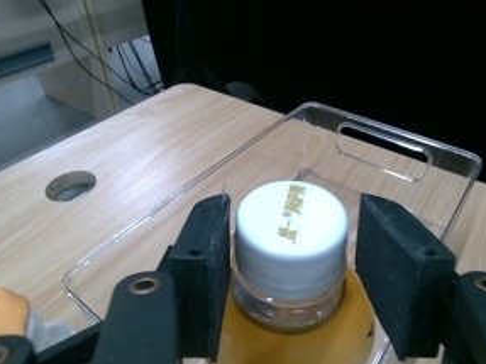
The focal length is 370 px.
The physical width of the white cap @ [292, 217] comes out to three centimetres.
From the lens, the bottle @ [298, 317] is about nine centimetres away.
